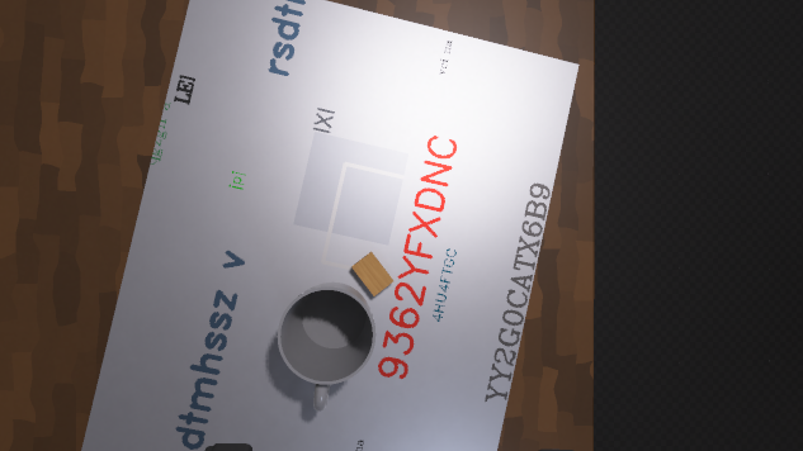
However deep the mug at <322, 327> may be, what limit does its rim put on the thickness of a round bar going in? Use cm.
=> 6.7
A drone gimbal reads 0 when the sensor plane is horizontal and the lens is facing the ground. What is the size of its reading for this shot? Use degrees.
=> 5
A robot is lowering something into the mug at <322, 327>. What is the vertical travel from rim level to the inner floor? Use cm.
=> 8.3
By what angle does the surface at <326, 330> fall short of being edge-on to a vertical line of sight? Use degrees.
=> 90
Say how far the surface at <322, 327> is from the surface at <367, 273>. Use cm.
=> 6.4
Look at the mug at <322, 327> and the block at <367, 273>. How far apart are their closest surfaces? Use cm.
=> 0.8
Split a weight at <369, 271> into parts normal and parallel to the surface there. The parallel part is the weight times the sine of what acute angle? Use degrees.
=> 0
